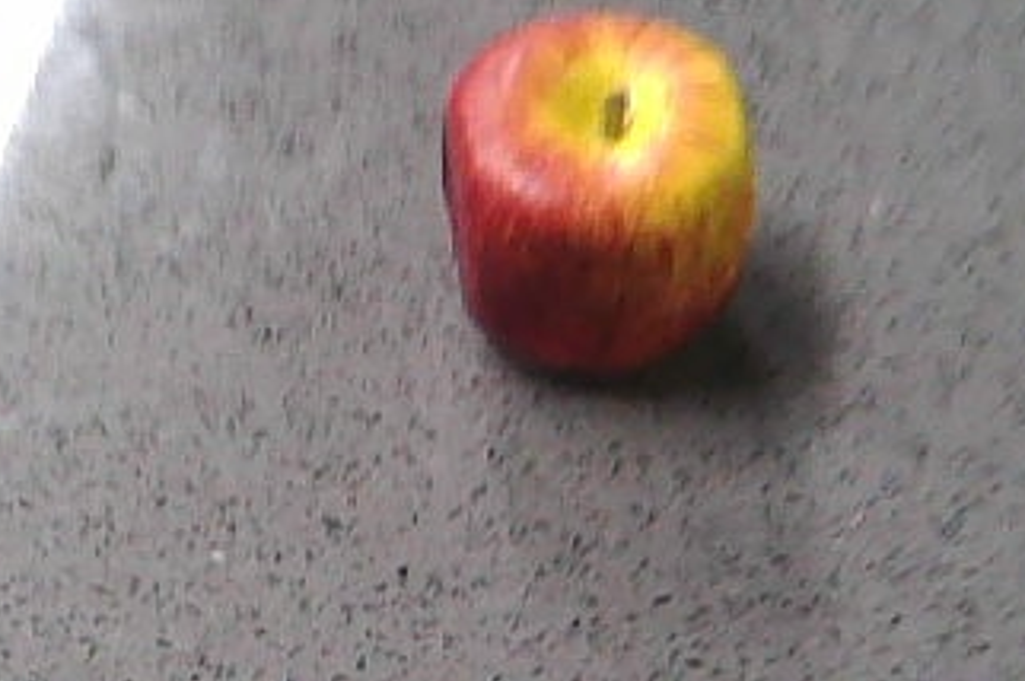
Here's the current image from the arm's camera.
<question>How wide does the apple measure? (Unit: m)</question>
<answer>0.062</answer>
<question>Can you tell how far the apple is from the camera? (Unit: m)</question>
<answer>0.318</answer>
